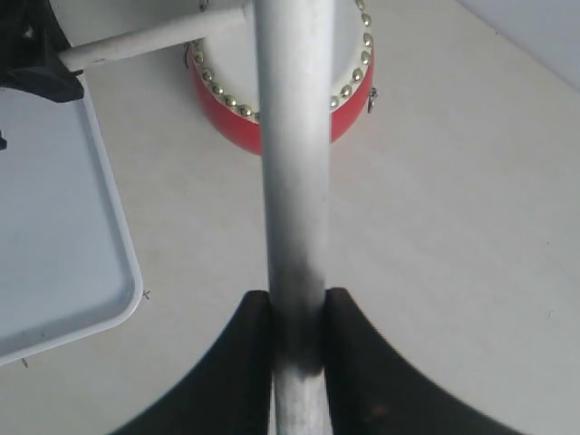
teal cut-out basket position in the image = teal cut-out basket not found
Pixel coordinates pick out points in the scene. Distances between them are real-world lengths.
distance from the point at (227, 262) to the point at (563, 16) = 34.0 cm
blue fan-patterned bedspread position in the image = can't see any blue fan-patterned bedspread
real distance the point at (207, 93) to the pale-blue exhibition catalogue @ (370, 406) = not in view
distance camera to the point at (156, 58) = 40.4 cm
